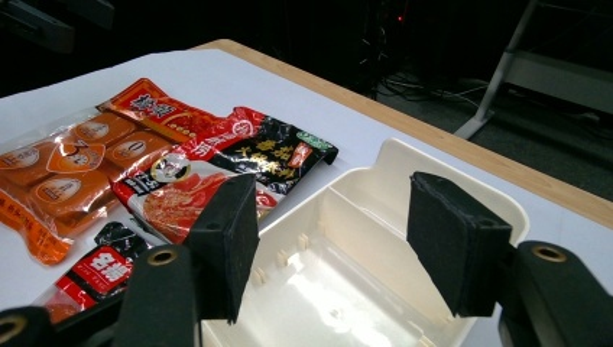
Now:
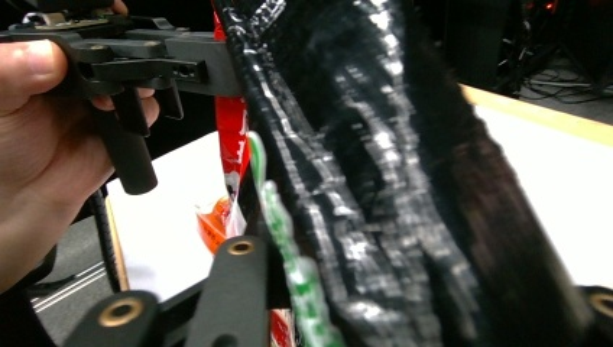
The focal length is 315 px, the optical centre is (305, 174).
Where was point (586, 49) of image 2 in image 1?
[422, 58]
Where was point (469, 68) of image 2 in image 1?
[335, 63]
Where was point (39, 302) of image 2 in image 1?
out of view
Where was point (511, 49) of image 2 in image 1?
[370, 51]
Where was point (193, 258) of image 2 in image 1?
out of view
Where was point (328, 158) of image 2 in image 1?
out of view
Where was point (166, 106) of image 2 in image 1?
out of view
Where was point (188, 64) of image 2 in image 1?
out of view
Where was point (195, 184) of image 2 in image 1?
out of view
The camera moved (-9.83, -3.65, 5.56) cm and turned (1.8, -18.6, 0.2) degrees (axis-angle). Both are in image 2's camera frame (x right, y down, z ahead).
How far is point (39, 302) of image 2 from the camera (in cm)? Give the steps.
Same point in image 1: out of view, so can't triangulate
Depth ≈ 117.7 cm
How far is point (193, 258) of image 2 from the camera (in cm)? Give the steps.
Same point in image 1: out of view, so can't triangulate
Depth ≈ 34.6 cm
